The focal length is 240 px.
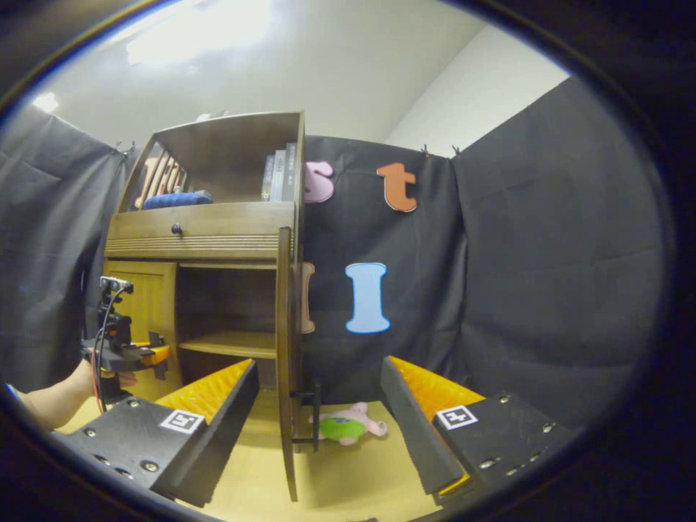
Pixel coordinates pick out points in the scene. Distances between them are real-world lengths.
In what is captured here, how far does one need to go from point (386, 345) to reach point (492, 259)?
1.973 ft

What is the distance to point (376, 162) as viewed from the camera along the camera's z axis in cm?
108.0

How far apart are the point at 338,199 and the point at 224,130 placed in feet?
1.933

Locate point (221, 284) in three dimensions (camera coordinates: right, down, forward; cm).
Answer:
(-48.3, 10.2, 79.4)

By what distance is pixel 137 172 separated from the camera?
49.2 centimetres

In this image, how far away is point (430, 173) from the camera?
3.704 ft

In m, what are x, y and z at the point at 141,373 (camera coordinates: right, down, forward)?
(-0.534, 0.340, 0.357)

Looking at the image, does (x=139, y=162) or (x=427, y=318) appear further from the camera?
(x=427, y=318)

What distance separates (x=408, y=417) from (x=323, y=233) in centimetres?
89.2

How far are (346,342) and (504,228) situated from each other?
837 millimetres

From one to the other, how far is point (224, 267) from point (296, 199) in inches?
10.01

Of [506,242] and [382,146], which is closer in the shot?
[506,242]

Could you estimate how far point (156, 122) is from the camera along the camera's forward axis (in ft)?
3.922

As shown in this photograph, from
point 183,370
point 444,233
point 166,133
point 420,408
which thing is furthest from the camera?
point 444,233

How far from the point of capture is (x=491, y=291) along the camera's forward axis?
32.33 inches

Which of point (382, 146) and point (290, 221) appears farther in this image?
point (382, 146)

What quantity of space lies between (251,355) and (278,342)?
361 mm

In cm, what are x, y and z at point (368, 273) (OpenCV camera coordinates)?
(8.4, 5.7, 93.0)

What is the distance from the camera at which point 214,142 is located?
2.318 feet

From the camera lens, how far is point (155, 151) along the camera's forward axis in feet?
2.550

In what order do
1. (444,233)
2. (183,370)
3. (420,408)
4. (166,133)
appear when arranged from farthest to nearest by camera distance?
(444,233)
(166,133)
(183,370)
(420,408)

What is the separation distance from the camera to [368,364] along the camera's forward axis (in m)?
0.848

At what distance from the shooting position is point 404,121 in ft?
6.645
